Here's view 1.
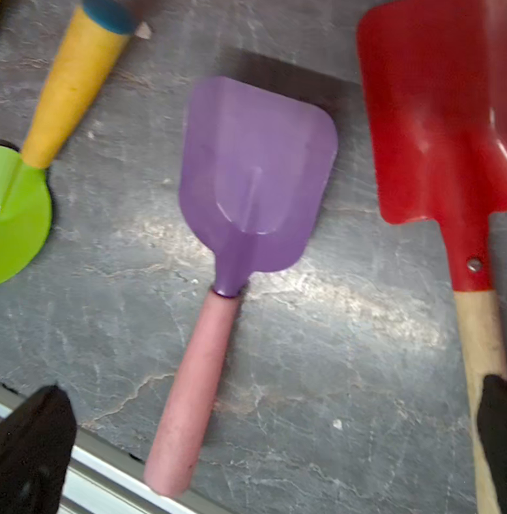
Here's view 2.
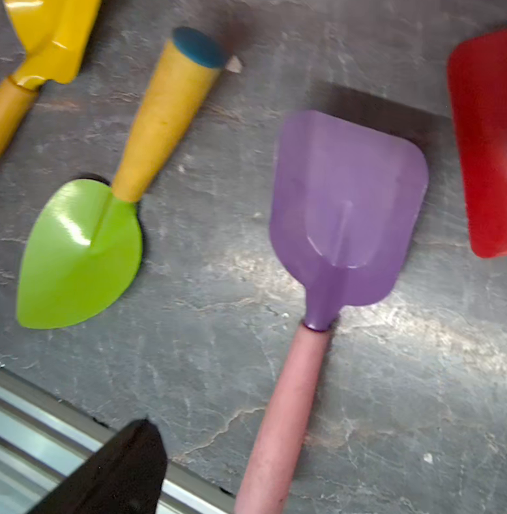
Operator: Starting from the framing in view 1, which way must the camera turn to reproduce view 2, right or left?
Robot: left
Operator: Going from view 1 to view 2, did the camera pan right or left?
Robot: left
